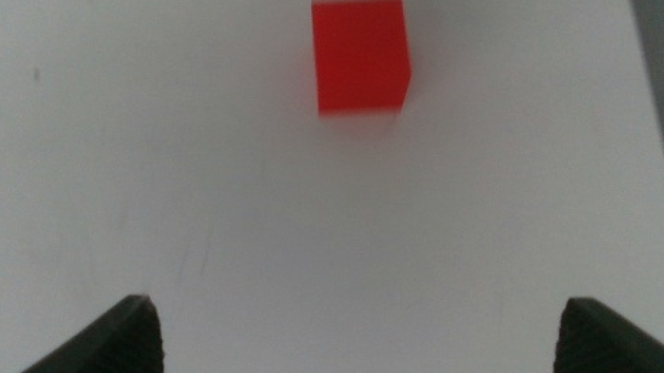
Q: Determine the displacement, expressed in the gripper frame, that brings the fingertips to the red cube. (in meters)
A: 0.012 m right, 0.013 m up, 0.237 m forward.
